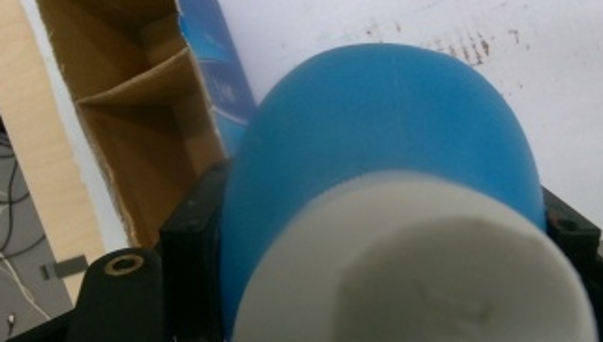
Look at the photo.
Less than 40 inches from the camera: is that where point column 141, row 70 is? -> Yes
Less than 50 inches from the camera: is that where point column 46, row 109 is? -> Yes
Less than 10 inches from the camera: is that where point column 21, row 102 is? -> No
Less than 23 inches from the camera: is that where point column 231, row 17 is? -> Yes
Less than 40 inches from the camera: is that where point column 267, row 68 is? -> Yes
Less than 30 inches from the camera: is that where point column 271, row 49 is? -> Yes
